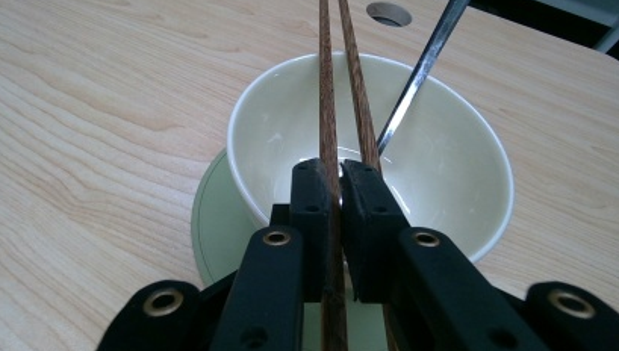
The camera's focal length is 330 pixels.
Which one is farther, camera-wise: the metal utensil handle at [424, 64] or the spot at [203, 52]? spot at [203, 52]
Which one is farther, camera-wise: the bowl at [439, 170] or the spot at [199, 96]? spot at [199, 96]
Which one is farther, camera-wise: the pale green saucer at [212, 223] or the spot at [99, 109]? spot at [99, 109]
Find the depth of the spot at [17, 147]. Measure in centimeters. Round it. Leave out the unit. 19
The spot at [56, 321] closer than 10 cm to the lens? No
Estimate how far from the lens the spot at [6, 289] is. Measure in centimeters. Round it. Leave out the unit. 15
